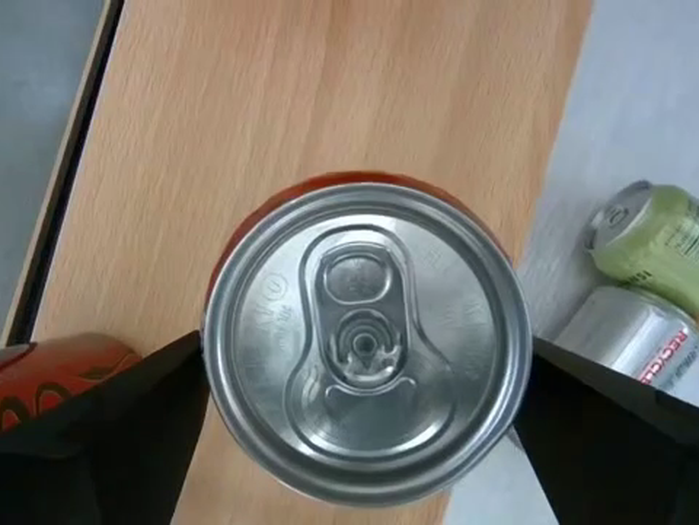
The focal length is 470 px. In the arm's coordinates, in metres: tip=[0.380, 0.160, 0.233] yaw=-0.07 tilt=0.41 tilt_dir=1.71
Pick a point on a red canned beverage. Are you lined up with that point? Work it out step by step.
Red canned beverage: at (364, 358)
Going straight down, the gripper lands at: (350, 349)
Offset right in the picture ≈ 0.003 m
Offset up in the picture ≈ 0.001 m
Picture right, in the arm's axes = (cos(yaw), sin(yaw)) = (cos(-0.07), sin(-0.07)) = (0.998, -0.070)
Picture up, in the arm's axes = (-sin(yaw), cos(yaw)) = (0.070, 0.998)
Move = offset right × picture right + offset up × picture up = 0.003 × (0.998, -0.070) + 0.001 × (0.070, 0.998) = (0.003, 0.001) m
Target = tip + move = (0.380, 0.160) + (0.003, 0.001) = (0.383, 0.161) m
Length of the move = √(0.003² + 0.001²) = 0.003 m
Lined up (within 0.02 m)? 0.003 < 0.02, so yes
